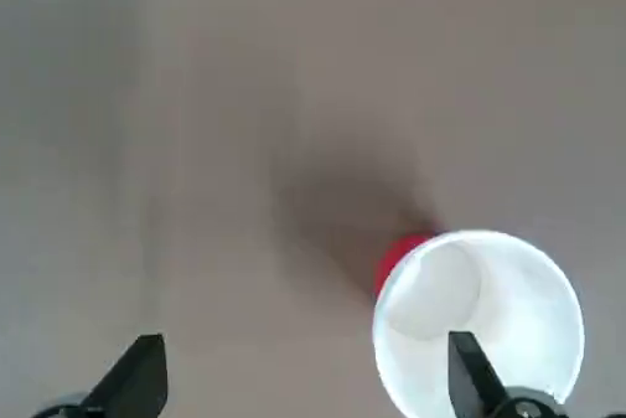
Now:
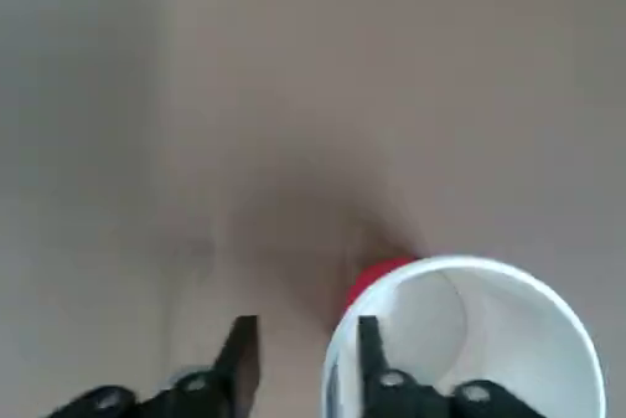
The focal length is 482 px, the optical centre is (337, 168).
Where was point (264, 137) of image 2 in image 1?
[311, 128]
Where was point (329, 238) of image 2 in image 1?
[365, 214]
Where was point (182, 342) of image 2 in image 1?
[244, 299]
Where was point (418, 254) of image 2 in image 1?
[439, 229]
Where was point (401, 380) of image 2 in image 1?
on the gripper
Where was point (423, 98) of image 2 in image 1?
[445, 96]
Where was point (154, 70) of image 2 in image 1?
[218, 71]
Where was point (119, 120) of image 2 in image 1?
[189, 115]
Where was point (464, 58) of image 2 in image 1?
[481, 62]
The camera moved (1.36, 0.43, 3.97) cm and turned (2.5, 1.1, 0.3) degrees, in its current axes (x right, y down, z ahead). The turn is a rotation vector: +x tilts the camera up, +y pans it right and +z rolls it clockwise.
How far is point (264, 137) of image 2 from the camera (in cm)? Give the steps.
In image 1: (311, 128)
Lens distortion: small
Without the rotation = (311, 128) rotated by (-2.5, -1.1, -0.3) degrees = (302, 149)
Parallax in x = 302 - 264 = 38 px
Pixels from centre = 302 - 337 = -35 px
Depth = (focal length · move right - pixels from centre · move ahead) / parallax = (482 · 1.36 - (-35) · 3.97) / 38 = (655.52 - (-138.95)) / 38 = 794.47 / 38 = 20.9 cm
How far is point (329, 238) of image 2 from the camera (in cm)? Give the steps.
In image 1: (365, 214)
Lens distortion: small
Without the rotation = (365, 214) rotated by (-2.5, -1.1, -0.3) degrees = (356, 235)
Parallax in x = 356 - 329 = 27 px
Pixels from centre = 356 - 337 = 19 px
Depth = (focal length · move right - pixels from centre · move ahead) / parallax = (482 · 1.36 - 19 · 3.97) / 27 = (655.52 - 75.43) / 27 = 580.09 / 27 = 21.5 cm
